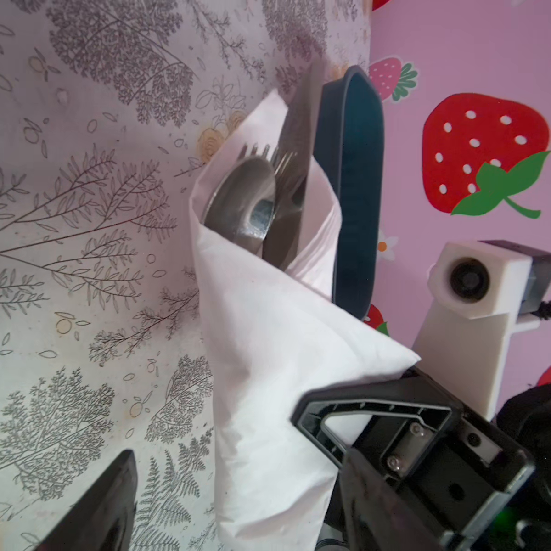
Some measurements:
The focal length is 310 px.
Tell me if the napkin at column 286, row 345 is further right than the fingers. -> yes
How far away along the pointing direction is the napkin at column 286, row 345 from the gripper fingertips, in centimetres? -> 3.7 cm
